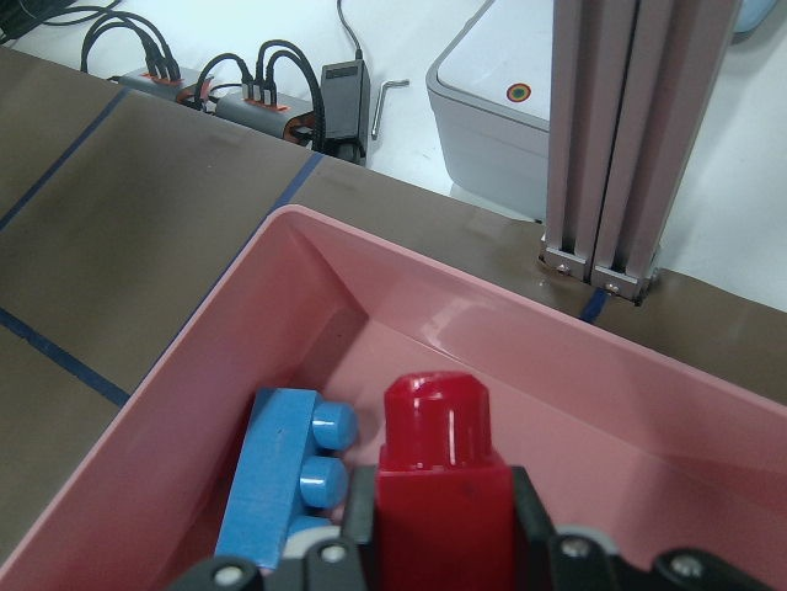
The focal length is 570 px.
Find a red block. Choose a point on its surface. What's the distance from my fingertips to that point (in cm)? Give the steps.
Where the fingertips would meet: pixel (438, 501), depth ≈ 16.0 cm
Red block: pixel (444, 495), depth ≈ 13.0 cm
Forward = object depth - fingertip depth = 13.0 - 16.0 = -3.0 cm
Right of the fingertips ≈ -0.1 cm
Down from the fingertips ≈ -1.2 cm
Straight-line distance = √(forward² + right² + down²) = √((-3.0)² + (-0.1)² + (-1.2)²) = 3.2 cm
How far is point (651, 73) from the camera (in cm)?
21.5
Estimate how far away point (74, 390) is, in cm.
41.6
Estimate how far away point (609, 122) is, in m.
0.25
